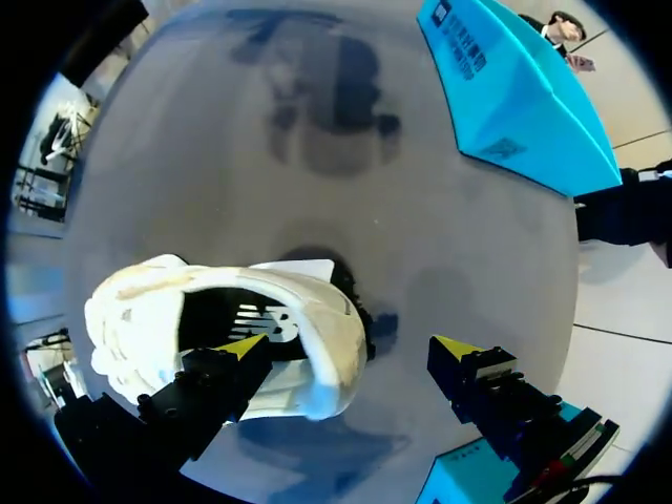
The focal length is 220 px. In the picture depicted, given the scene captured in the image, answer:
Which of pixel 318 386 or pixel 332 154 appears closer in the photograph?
pixel 318 386

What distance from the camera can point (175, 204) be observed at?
164mm

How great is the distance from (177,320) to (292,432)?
0.186 metres

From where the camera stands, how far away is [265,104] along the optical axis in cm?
18.0

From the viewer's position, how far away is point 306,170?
0.186 m

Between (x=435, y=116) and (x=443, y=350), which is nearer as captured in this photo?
(x=443, y=350)

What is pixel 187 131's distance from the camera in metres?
0.165

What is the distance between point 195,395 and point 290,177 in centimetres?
17.9

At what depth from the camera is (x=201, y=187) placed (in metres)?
0.169

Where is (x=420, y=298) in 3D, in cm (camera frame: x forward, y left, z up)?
(20.0, -6.6, -3.8)

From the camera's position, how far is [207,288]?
0.302ft

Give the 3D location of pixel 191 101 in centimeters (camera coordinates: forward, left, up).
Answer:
(16.4, 19.5, 19.2)

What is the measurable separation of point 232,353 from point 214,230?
0.136 meters

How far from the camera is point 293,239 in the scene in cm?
18.3

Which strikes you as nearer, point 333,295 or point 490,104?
point 333,295

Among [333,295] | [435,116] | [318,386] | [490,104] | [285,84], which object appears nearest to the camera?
[318,386]

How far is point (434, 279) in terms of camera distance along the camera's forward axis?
0.203 m

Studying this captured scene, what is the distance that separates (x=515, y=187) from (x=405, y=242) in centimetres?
19.2

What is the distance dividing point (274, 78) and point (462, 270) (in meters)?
0.302

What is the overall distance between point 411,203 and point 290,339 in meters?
0.158

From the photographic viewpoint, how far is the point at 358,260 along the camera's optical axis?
0.629ft

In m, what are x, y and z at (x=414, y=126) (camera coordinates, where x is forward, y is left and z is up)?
(0.205, -0.069, 0.145)

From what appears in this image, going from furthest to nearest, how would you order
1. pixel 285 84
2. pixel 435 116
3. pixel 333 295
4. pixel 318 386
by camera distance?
pixel 435 116
pixel 285 84
pixel 333 295
pixel 318 386
